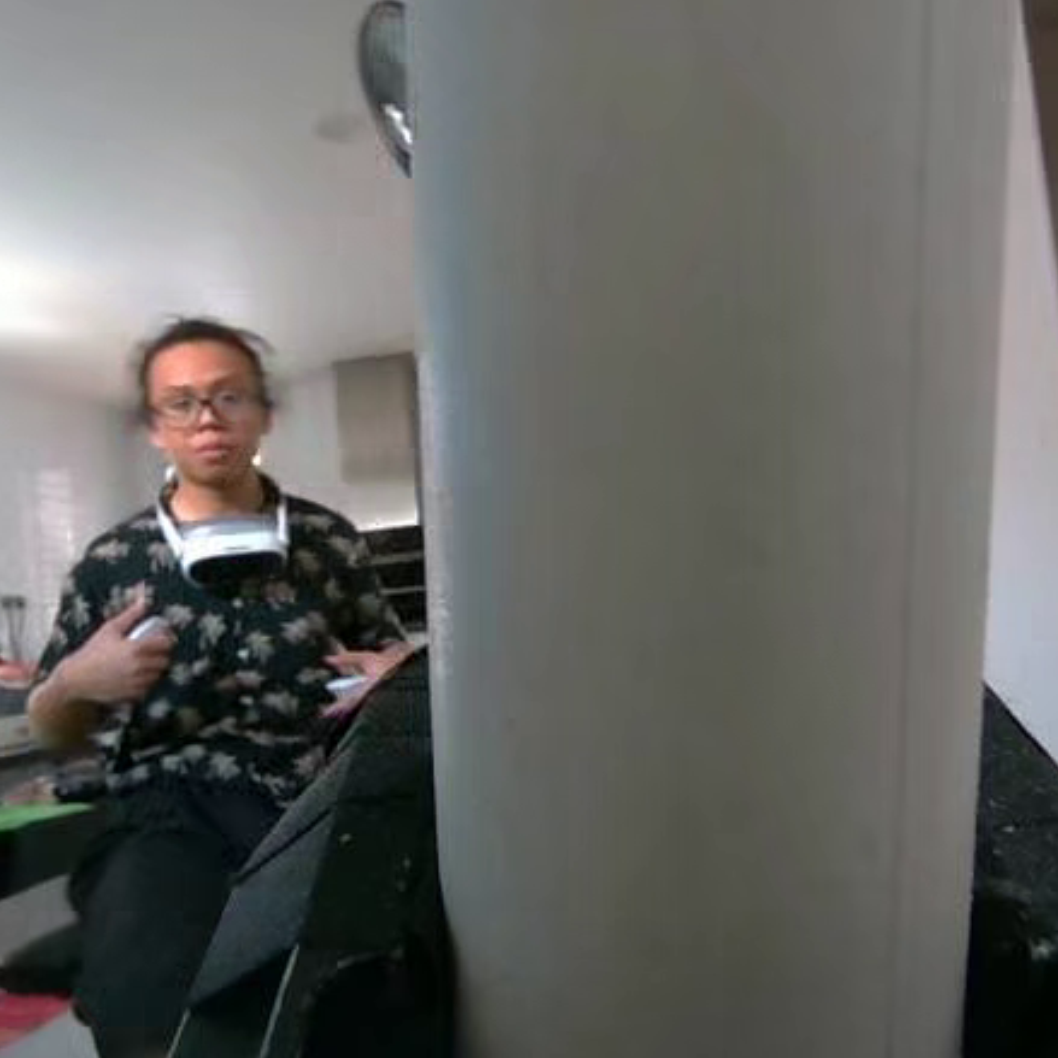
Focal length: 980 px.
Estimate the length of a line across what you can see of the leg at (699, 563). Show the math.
Actual size ≈ 3.4 cm
Opposite edges: (430, 563), (986, 563)
Size in pixels = 986 - 430 = 556 px
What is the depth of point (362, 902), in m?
0.060
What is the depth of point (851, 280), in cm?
5.4
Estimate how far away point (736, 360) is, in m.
0.053
